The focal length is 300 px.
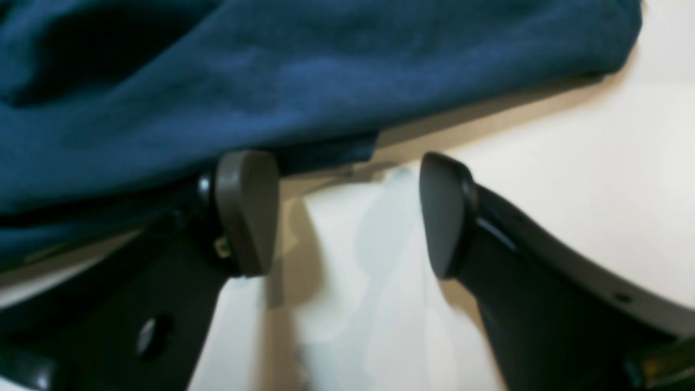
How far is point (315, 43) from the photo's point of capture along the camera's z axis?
123mm

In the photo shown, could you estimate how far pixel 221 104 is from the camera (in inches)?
4.84

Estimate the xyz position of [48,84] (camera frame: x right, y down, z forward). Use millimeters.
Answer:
(-130, -48, 126)

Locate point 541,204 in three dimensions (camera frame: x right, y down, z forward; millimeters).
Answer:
(77, 3, 118)

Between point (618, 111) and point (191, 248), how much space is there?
164mm

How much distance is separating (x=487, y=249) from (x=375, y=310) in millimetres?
58

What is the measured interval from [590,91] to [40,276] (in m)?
0.244

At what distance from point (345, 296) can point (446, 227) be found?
5.3 cm

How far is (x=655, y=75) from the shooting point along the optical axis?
12.2 cm

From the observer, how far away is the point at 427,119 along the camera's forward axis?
0.124 m

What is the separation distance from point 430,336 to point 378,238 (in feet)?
0.140

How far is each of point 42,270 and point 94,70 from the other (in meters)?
0.089

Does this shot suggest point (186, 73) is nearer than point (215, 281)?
No

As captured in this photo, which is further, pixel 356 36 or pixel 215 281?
pixel 356 36

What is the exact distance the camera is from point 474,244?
78 mm

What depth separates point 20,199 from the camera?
11.5 cm

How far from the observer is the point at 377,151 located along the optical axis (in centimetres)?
12.3

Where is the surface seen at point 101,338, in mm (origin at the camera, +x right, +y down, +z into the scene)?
(-42, 24, 51)

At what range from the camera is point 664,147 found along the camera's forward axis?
0.392ft

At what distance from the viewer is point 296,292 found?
0.118m

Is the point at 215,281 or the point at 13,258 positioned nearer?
the point at 215,281
